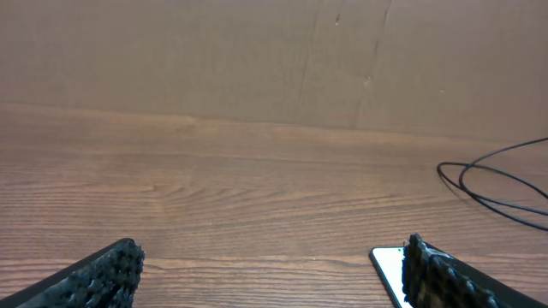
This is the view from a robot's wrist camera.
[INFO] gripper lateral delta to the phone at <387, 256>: Right by 131 mm.
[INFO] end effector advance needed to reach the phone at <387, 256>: 166 mm.
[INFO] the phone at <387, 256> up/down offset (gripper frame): Down by 176 mm.
